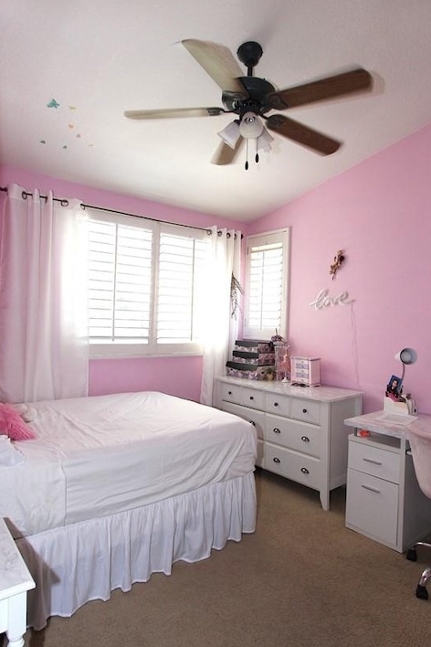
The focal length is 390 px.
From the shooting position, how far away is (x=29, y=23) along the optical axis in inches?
72.8

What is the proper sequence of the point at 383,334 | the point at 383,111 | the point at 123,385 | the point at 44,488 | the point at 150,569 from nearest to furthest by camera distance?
the point at 44,488
the point at 150,569
the point at 383,111
the point at 383,334
the point at 123,385

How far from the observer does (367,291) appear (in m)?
3.23

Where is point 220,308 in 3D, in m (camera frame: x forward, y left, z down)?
(4.09, -0.06, -0.16)

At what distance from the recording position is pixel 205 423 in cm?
245

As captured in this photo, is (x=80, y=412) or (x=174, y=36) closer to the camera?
(x=174, y=36)

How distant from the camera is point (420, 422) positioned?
2.54 m

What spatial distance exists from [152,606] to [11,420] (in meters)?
1.18

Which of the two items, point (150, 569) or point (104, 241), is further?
point (104, 241)

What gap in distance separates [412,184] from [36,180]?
9.71 ft

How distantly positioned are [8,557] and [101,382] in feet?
7.56

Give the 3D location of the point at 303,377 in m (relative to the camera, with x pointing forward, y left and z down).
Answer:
(3.46, -0.79, 0.49)

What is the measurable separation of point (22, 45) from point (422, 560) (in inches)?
139

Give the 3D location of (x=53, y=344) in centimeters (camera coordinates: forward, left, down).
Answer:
(322, 130, 17)

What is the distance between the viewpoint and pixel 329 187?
3587 mm

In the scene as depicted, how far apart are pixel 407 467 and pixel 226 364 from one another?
2.12 m

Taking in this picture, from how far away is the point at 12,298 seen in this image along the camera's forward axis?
3018 millimetres

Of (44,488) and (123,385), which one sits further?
(123,385)

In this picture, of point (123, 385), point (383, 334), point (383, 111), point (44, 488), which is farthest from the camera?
point (123, 385)

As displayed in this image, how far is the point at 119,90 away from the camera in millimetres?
2311

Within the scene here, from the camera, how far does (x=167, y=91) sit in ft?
7.58

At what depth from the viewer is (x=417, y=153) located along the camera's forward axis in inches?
113

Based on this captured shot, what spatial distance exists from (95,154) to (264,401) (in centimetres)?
241
